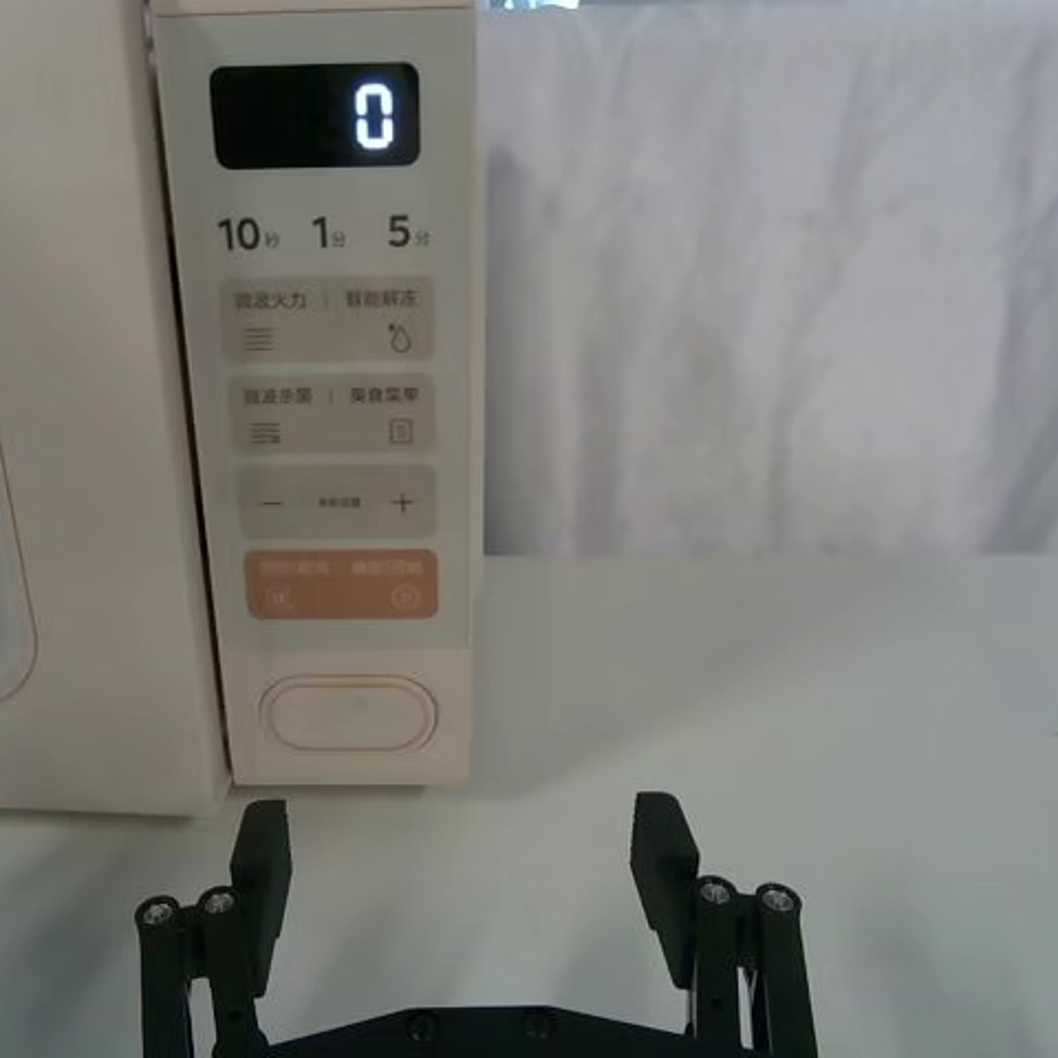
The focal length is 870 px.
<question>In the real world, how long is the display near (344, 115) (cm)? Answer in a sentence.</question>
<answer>It's about 5.2 centimeters long.</answer>
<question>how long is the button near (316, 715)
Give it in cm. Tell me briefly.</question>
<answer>Maybe 5.6 centimeters.</answer>
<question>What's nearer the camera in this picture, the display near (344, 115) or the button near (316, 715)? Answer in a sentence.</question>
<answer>The display is the nearer one.</answer>
